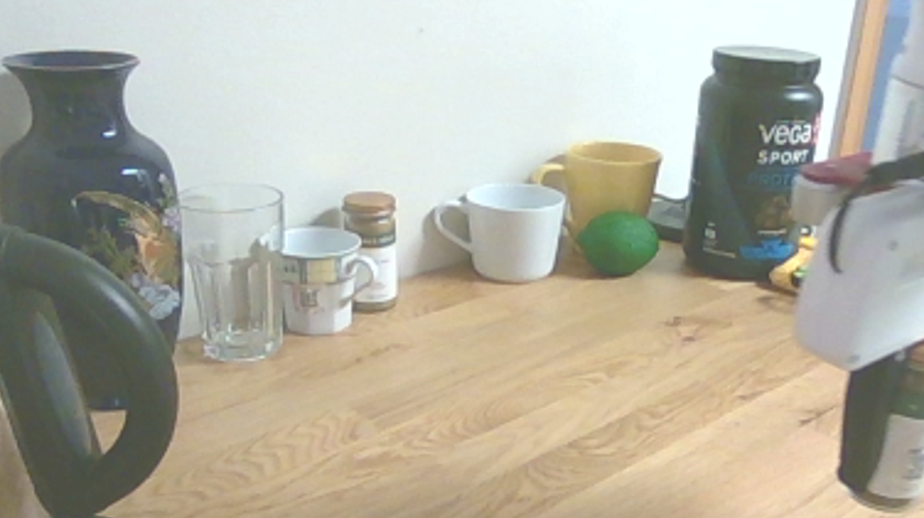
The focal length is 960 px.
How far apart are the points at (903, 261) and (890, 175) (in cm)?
4.4
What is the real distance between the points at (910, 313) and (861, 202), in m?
0.074
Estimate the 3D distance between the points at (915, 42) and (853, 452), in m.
0.226
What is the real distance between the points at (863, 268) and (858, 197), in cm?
3.2
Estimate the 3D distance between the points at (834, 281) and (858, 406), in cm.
11.2
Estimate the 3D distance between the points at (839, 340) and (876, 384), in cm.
7.8
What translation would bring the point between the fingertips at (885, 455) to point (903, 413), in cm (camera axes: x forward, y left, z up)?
0.8, -1.3, 2.4
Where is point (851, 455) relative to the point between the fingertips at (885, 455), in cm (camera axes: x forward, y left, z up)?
-1.6, 2.6, 0.2
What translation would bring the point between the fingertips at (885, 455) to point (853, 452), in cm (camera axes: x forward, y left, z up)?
-1.9, 2.5, 0.3
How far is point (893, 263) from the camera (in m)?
0.449
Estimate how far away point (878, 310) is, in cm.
45.8
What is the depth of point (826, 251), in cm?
45.3
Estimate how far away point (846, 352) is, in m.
0.459
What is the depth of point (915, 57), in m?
0.456
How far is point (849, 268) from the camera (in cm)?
44.5
